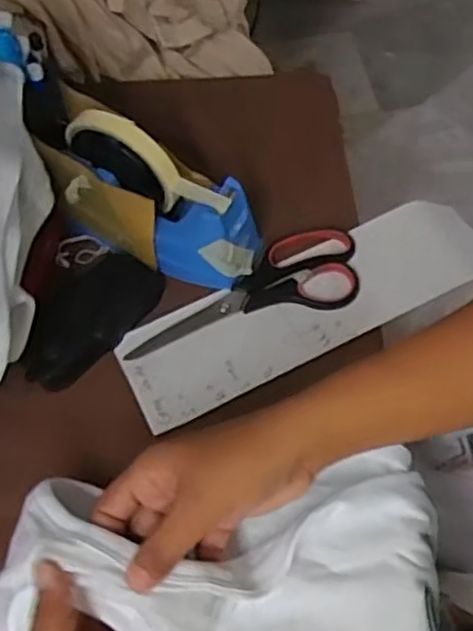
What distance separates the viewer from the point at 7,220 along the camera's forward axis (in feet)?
1.377

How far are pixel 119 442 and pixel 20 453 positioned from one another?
6.4 centimetres

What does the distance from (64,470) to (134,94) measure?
33.2 cm

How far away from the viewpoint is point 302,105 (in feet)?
1.945

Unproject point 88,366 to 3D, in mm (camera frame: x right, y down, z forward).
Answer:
(-104, 36, 495)

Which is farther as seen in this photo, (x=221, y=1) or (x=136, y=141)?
(x=221, y=1)

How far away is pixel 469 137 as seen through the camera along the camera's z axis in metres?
0.843

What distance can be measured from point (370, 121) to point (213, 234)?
126.0 cm

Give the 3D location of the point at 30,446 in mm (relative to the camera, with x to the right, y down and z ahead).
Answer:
(-137, 87, 472)

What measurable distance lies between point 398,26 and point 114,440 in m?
1.752

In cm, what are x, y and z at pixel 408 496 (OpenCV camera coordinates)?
(11.0, 11.5, 44.0)

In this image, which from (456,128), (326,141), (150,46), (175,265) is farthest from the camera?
(456,128)

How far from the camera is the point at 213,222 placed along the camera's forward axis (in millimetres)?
471

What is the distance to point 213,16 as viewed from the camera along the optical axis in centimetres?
69.7

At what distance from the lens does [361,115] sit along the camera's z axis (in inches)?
64.63

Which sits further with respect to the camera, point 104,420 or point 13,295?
point 104,420

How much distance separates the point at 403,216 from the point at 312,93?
0.139 meters

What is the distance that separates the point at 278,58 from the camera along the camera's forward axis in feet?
6.027

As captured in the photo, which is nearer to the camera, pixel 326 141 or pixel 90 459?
pixel 90 459

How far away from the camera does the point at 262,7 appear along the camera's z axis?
1.798 m

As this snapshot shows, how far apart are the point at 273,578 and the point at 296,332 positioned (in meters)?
0.172

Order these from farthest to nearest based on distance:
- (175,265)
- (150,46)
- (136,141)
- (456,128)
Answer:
(456,128) → (150,46) → (175,265) → (136,141)

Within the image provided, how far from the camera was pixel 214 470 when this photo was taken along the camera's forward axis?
0.350 meters
